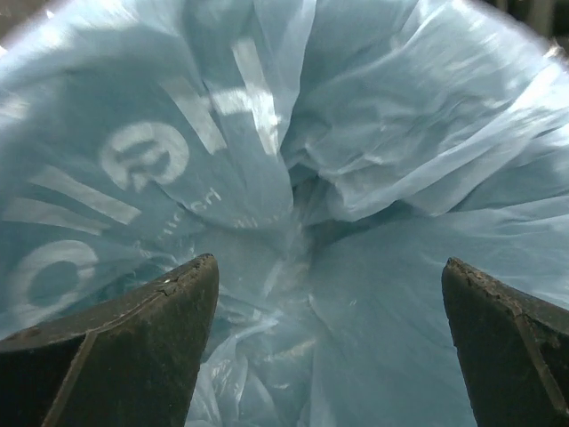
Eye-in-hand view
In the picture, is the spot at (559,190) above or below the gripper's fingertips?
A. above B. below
A
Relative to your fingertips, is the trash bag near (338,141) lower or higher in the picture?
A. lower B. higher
B
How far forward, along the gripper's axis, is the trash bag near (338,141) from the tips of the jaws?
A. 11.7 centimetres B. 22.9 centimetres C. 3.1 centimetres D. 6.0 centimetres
D
